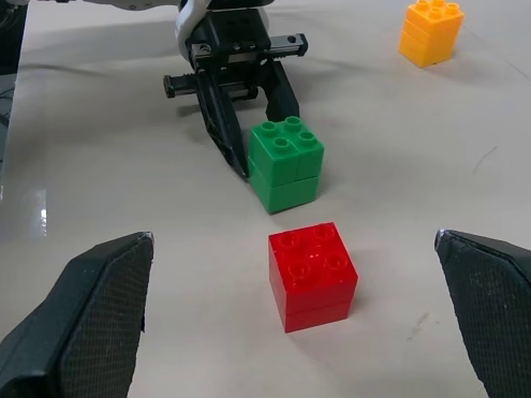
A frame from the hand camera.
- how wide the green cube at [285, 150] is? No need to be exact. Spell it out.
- Four centimetres.
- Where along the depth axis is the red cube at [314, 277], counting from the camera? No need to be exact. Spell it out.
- Eighteen centimetres.
